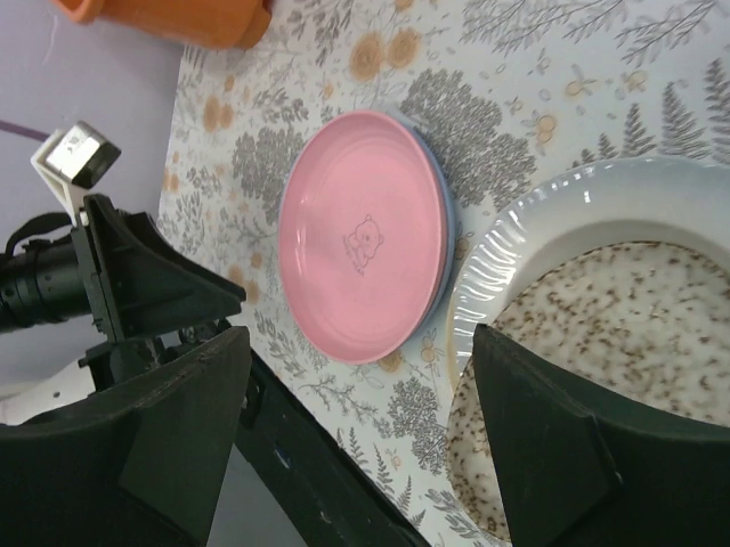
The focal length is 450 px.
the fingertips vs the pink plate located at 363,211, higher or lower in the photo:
lower
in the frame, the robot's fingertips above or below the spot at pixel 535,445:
above
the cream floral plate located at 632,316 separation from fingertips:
15.3cm
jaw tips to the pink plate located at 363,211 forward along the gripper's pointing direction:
20.1cm
